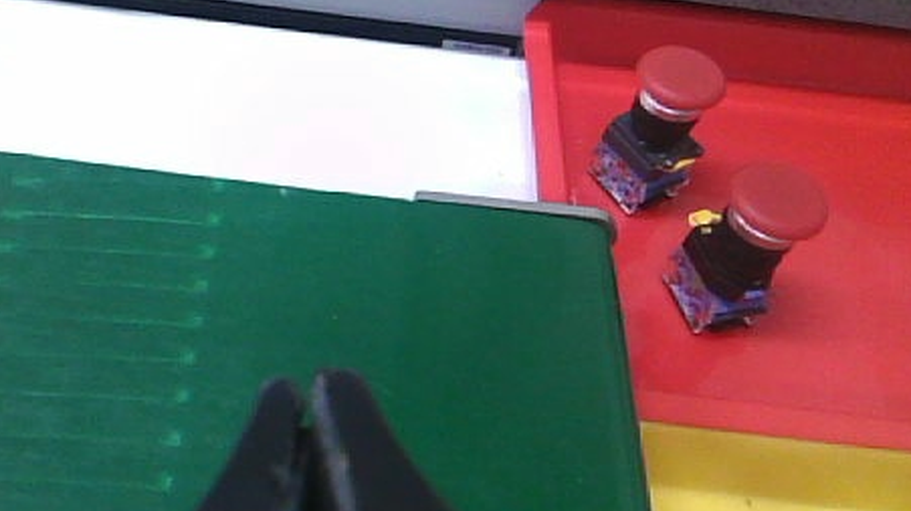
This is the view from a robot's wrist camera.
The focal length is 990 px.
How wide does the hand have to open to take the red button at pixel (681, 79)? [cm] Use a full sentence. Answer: The span of the red button at pixel (681, 79) from edge to edge is 3.5 cm.
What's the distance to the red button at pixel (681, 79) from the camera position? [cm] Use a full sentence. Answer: Relative to the camera, the red button at pixel (681, 79) sits at a depth of 43.1 cm.
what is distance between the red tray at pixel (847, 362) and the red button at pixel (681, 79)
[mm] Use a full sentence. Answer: A string stretched from the red tray at pixel (847, 362) to the red button at pixel (681, 79) would measure 140 mm.
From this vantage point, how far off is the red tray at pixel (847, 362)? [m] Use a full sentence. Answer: Measured from the camera, the red tray at pixel (847, 362) is 0.426 m away.
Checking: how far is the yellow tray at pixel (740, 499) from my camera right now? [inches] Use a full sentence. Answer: The range from the camera to the yellow tray at pixel (740, 499) is 15.1 in.
